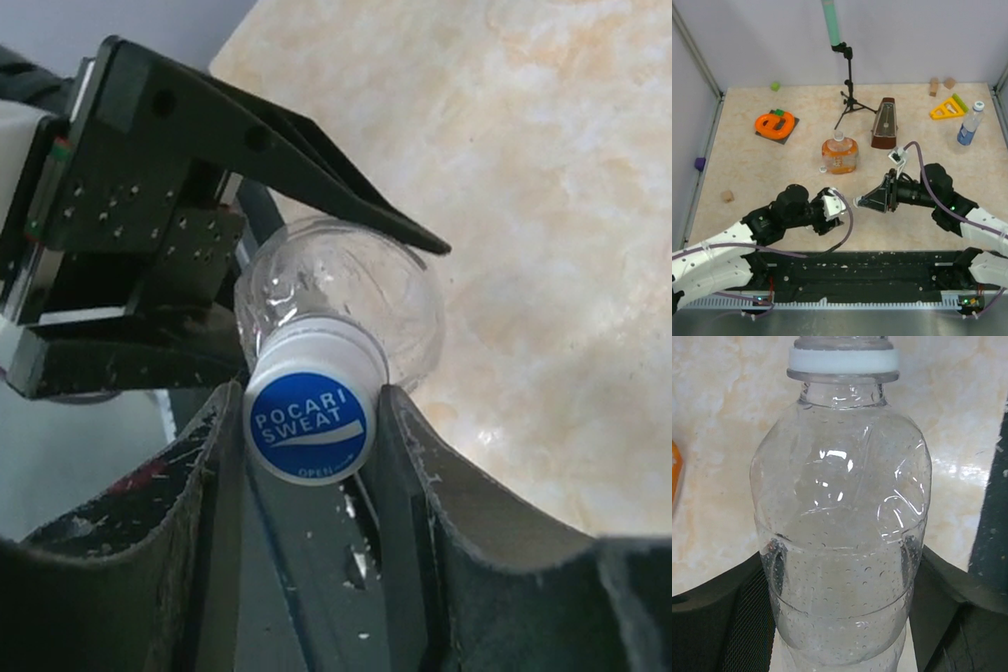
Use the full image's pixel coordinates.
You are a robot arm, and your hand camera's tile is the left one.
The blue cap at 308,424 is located 1 cm from the end effector's fingertips.
